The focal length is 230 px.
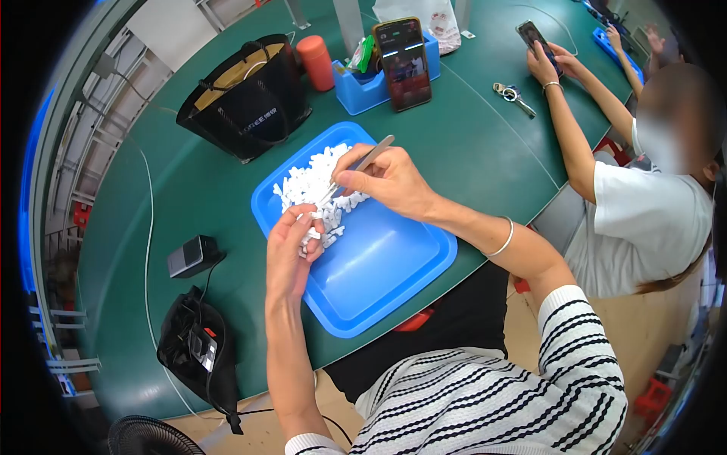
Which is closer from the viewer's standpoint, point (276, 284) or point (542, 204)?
point (276, 284)

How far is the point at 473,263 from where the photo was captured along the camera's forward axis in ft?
1.07

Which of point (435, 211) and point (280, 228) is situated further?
point (280, 228)

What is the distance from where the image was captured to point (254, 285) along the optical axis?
379 mm

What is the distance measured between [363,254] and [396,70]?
296mm

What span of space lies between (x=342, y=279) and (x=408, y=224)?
128mm

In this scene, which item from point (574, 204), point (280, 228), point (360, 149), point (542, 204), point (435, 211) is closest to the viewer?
point (360, 149)

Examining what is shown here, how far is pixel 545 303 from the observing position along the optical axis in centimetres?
23.6

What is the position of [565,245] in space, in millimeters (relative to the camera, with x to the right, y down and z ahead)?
(521, 58, 481)

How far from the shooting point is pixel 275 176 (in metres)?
0.35

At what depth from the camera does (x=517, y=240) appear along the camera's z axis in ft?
0.88

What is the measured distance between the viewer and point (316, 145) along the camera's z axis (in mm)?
355

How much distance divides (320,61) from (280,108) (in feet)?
0.37

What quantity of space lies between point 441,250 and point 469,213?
0.258ft

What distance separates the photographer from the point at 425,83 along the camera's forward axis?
1.125ft

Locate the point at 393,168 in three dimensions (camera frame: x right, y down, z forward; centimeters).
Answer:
(1.8, -6.0, 24.2)

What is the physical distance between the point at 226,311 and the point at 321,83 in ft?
1.49

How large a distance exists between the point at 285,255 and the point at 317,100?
314 millimetres

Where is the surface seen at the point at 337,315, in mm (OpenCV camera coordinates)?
(-58, 133, 321)

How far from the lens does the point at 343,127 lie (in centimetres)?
35.5

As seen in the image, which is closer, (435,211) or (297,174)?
(435,211)

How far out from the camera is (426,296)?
12.73 inches

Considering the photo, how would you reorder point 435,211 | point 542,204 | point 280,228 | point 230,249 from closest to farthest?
point 435,211, point 280,228, point 542,204, point 230,249
